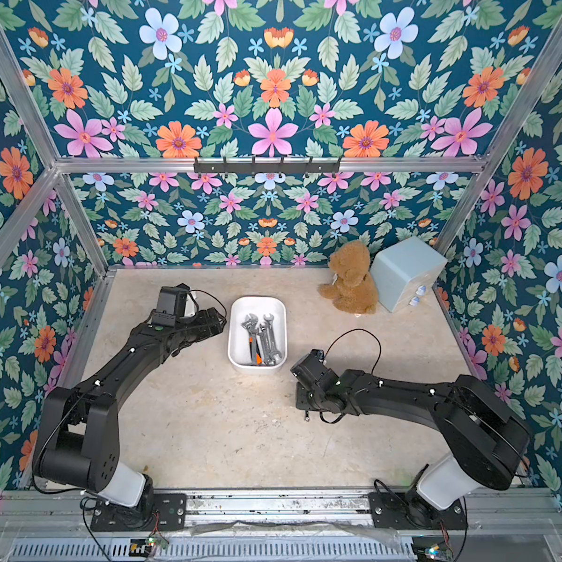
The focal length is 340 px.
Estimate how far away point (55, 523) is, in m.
0.742
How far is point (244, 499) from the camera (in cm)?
77.8
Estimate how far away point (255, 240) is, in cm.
118.2
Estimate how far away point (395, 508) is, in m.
0.750
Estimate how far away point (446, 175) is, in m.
0.999
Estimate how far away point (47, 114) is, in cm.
86.2
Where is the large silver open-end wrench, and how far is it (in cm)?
(274, 355), 98.6 cm
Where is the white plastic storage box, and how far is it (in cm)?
(238, 336), 104.3 cm
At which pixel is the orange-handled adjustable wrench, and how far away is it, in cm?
(250, 322), 106.1 cm
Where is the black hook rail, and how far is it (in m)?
(252, 167), 0.940 m
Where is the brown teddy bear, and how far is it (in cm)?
(352, 289), 103.7 cm
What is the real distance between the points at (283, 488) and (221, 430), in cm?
19.9
